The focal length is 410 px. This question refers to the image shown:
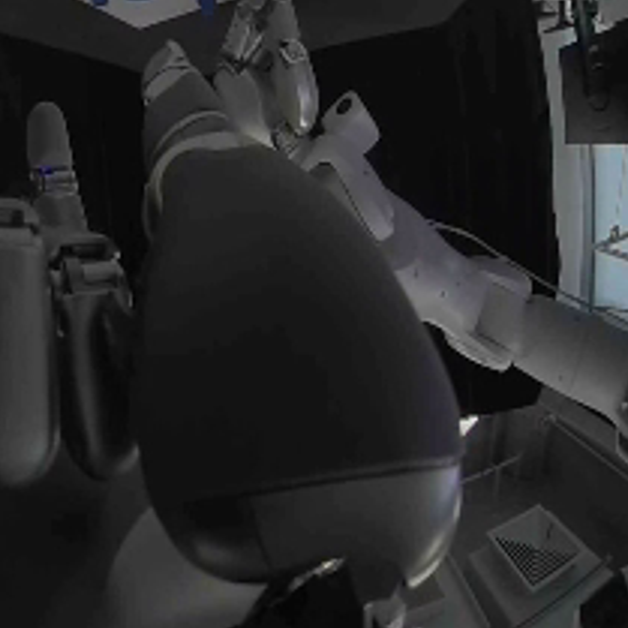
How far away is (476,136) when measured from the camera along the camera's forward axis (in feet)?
4.595

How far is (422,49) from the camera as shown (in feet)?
4.207

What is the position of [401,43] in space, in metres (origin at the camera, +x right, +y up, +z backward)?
(0.334, 0.677, -1.250)

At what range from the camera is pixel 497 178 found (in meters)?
1.436

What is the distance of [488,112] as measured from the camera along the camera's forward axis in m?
1.380

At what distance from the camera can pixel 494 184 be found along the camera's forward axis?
1.442 metres

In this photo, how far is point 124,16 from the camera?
1.177ft

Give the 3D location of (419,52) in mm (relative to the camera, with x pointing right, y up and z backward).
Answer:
(400, 662, -1279)

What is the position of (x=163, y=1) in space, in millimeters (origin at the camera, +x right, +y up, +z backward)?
(-144, 265, -352)

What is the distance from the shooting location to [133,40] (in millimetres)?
457

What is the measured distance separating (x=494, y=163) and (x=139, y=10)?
4.502 feet

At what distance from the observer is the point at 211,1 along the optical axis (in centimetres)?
34.6

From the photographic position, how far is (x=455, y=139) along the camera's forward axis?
4.571 feet
